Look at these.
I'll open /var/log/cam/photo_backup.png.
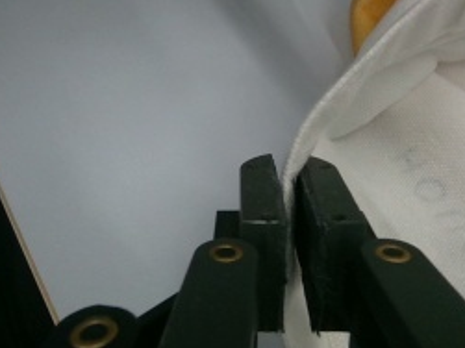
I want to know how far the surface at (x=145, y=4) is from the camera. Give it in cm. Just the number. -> 15.8
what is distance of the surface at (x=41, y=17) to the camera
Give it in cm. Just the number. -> 15.3
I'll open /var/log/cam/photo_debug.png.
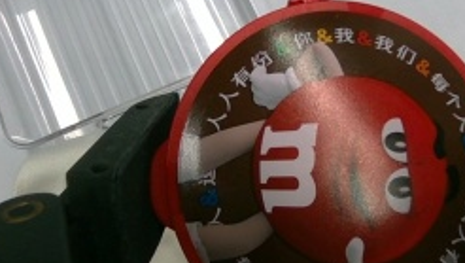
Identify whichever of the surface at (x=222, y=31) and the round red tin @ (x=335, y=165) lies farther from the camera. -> surface at (x=222, y=31)
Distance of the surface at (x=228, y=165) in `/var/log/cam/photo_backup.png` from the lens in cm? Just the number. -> 13.6
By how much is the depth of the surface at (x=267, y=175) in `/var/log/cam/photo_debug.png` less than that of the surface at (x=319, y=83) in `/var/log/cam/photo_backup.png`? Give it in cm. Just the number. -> 7.5
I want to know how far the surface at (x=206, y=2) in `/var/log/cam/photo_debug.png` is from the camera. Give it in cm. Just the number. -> 28.7
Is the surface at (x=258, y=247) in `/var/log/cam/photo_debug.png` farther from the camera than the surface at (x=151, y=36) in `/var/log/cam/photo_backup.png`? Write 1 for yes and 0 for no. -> 0
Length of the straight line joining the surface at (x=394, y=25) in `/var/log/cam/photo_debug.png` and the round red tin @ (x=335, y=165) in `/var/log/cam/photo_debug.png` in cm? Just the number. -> 2.9
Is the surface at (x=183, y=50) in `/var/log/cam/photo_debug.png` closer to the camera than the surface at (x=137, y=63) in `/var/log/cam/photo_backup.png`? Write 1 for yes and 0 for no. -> 0
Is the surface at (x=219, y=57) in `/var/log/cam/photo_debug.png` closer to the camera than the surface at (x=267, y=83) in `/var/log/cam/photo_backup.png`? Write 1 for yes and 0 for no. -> 1
